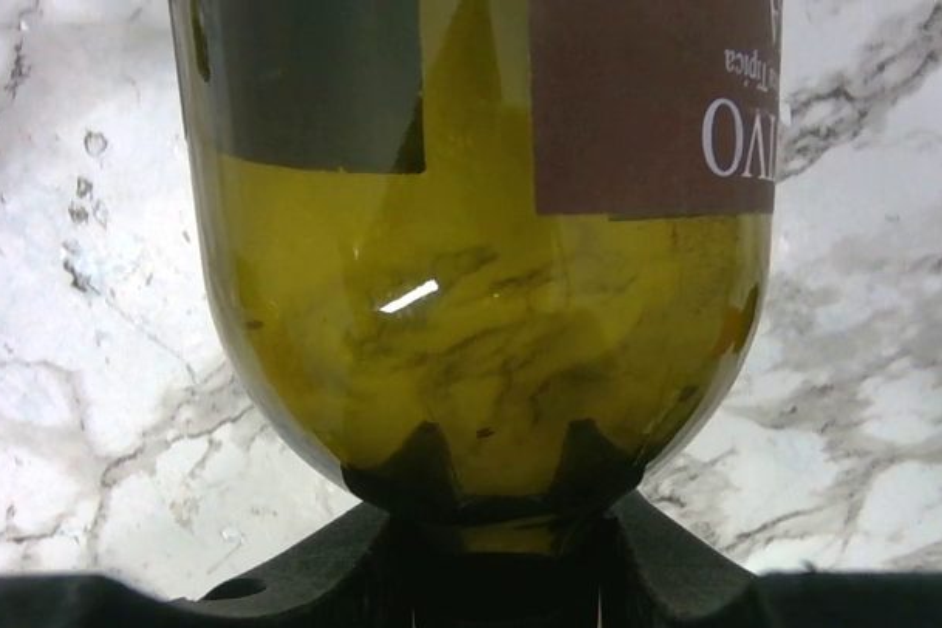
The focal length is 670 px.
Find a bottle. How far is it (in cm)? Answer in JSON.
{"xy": [486, 163], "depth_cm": 7.5}
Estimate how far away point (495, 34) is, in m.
0.072
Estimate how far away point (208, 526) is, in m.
0.202
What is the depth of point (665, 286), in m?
0.085
